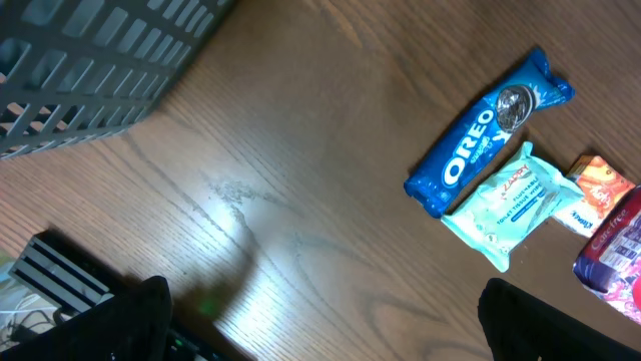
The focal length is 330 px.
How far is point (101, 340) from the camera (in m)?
0.070
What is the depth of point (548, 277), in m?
0.380
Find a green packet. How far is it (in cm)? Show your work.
Pixel: (526, 192)
Endpoints: (471, 247), (554, 168)
Size in the image = sqrt((554 - 471)^2 + (247 - 168)^2) = 115 px
True size: about 11.4 cm
Distance from the camera = focal length * true size / size in the image = 330 * 11.4 / 115 = 32.7 cm
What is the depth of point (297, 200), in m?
0.371
